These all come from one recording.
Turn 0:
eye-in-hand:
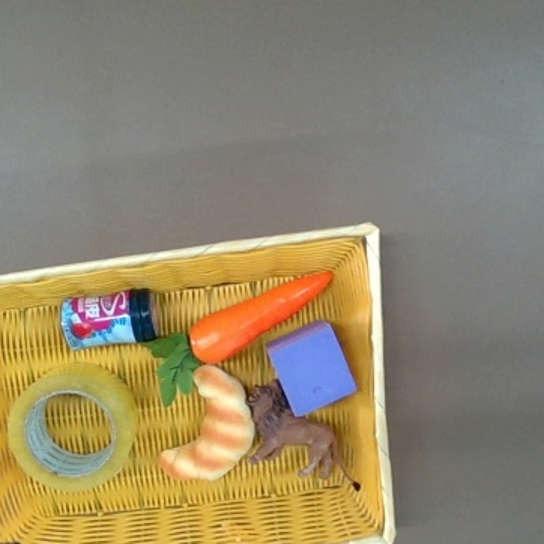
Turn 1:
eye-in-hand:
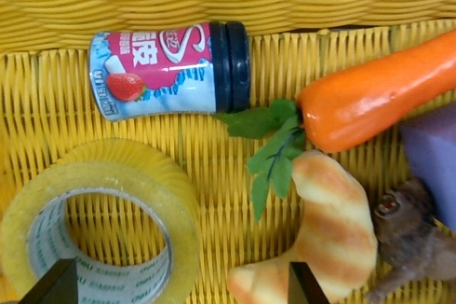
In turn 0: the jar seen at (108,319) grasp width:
4.2cm
